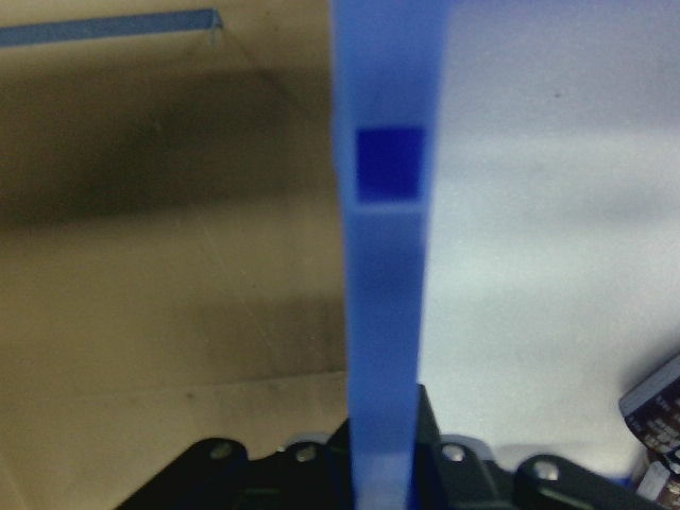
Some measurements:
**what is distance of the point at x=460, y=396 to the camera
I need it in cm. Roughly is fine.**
33 centimetres

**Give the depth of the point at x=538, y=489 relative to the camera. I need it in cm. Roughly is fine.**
10 centimetres

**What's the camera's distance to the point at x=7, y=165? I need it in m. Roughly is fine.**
0.26 metres

